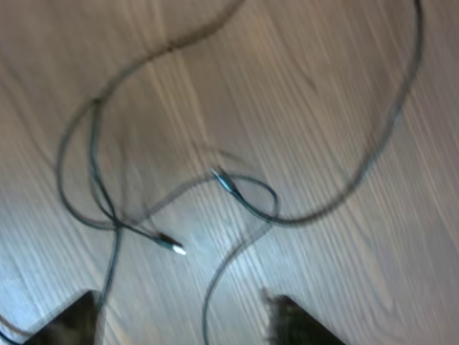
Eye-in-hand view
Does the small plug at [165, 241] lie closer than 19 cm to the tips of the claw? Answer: no
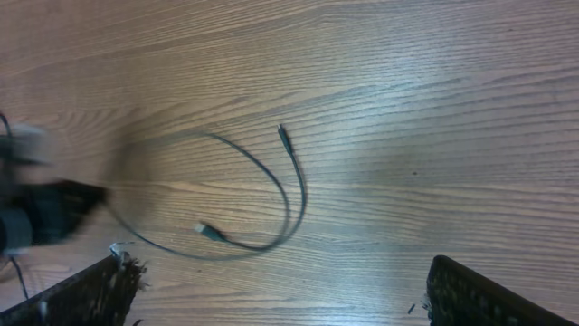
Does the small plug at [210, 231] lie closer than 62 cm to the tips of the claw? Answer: yes
